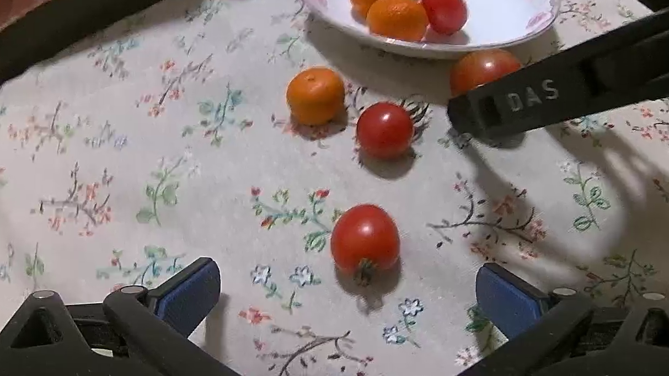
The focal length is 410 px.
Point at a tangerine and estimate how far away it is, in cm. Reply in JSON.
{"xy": [396, 16], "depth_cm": 22.6}
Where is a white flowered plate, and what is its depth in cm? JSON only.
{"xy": [512, 1], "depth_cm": 27.4}
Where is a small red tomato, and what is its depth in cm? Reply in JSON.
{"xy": [445, 9], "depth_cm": 23.8}
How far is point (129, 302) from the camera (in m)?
0.085
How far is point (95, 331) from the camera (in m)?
0.081
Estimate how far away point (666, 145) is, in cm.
20.7
